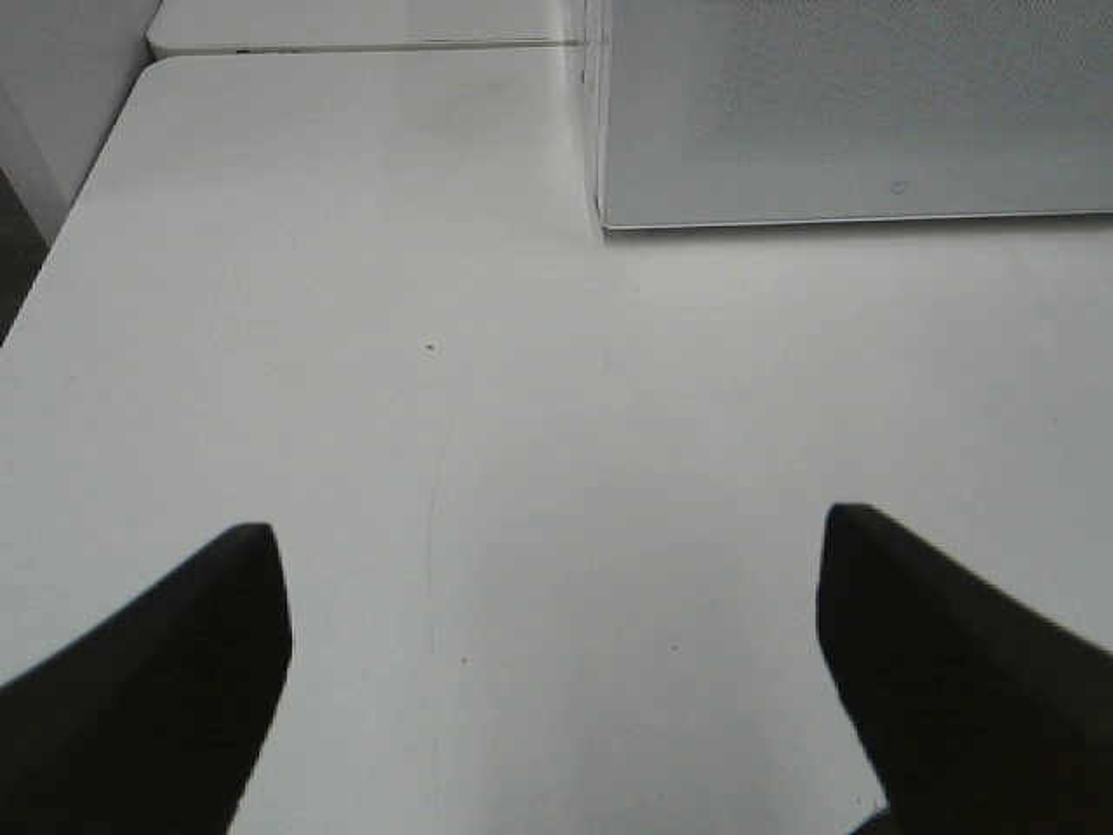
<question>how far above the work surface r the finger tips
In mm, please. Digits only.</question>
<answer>245</answer>
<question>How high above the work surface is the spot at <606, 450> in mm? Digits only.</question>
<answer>0</answer>
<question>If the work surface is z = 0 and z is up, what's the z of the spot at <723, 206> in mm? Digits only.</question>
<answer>30</answer>
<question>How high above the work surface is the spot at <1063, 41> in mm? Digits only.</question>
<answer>130</answer>
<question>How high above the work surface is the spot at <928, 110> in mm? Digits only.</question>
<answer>91</answer>
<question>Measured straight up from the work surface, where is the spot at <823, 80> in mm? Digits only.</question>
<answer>112</answer>
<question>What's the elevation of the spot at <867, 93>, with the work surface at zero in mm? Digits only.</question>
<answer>103</answer>
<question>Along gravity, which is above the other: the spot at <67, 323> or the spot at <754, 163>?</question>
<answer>spot at <754, 163></answer>
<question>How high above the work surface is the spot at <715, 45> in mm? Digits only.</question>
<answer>134</answer>
